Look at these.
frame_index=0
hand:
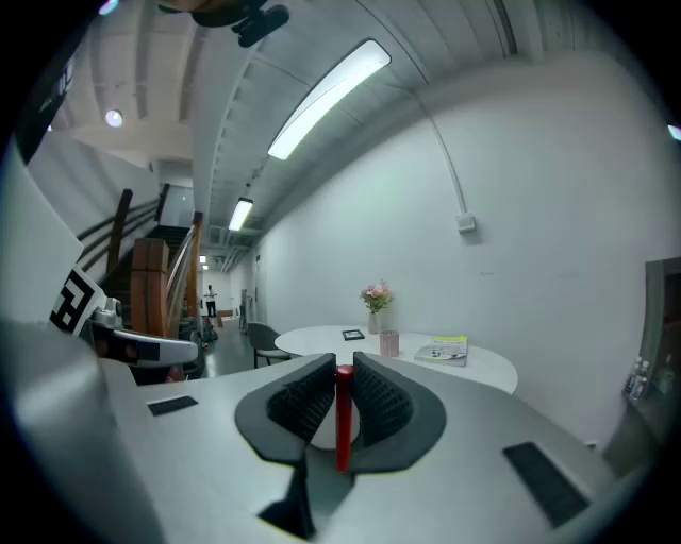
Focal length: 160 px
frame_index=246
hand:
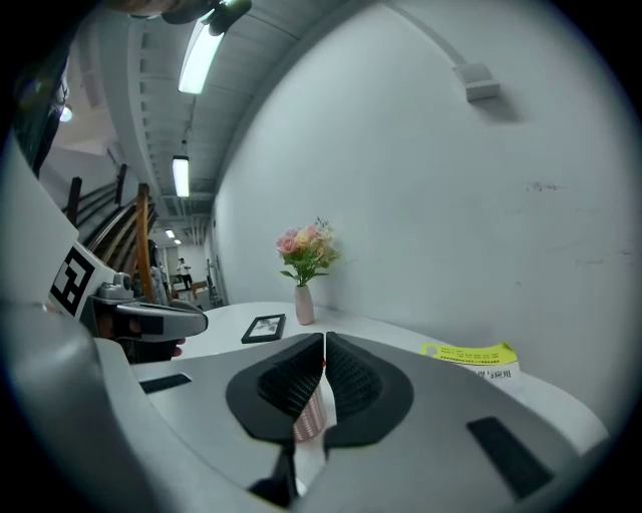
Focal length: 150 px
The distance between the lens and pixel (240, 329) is 47 centimetres.
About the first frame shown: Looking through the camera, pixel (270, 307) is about 270 centimetres away.
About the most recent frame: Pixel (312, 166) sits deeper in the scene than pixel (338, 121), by 11 centimetres.
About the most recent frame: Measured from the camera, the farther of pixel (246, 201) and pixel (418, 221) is pixel (246, 201).
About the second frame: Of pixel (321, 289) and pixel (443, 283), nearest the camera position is pixel (443, 283).
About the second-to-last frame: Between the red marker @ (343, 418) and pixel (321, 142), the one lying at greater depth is pixel (321, 142).
